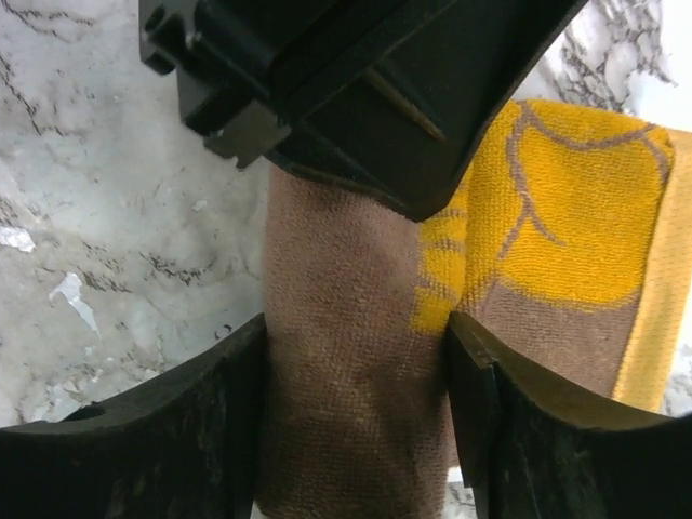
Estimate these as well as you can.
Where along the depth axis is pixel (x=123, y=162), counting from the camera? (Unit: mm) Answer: 145 millimetres.
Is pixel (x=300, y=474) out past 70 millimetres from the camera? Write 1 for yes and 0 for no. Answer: 1
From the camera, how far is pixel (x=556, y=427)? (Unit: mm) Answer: 59 millimetres.
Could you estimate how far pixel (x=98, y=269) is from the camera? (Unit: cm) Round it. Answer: 14 centimetres.
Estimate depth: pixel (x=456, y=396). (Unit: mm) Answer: 128 millimetres.
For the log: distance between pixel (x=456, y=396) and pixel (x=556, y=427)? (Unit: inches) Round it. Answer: 3 inches.
